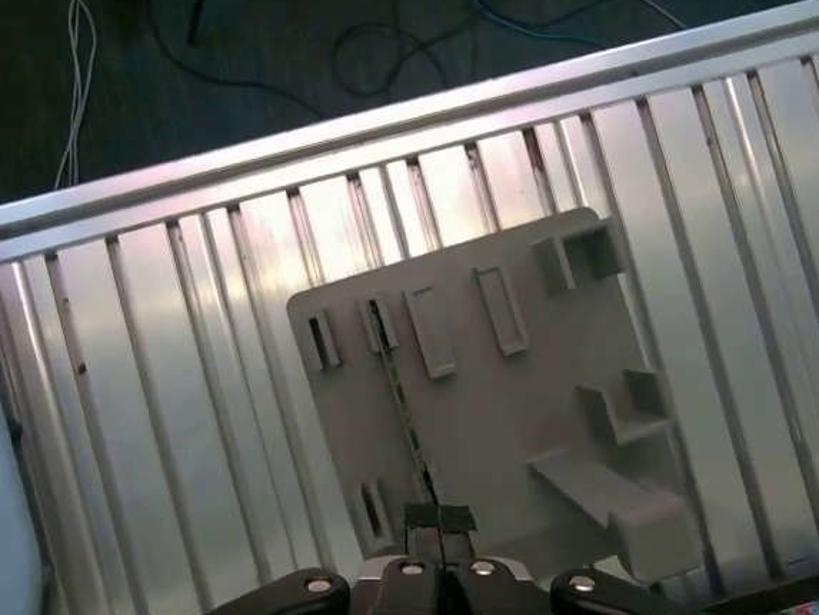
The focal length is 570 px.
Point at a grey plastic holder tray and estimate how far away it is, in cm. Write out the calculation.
Position in the image: (540, 415)
Opposite edges: (340, 479), (664, 379)
Size in pixels = sqrt((664 - 340)^2 + (479 - 379)^2) = 339 px
Physical size ≈ 20.1 cm
Distance = focal length * physical size / size in pixels = 570 * 20.1 / 339 = 33.8 cm
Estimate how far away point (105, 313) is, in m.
0.359
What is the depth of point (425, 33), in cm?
120.6
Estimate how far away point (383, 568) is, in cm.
12.2
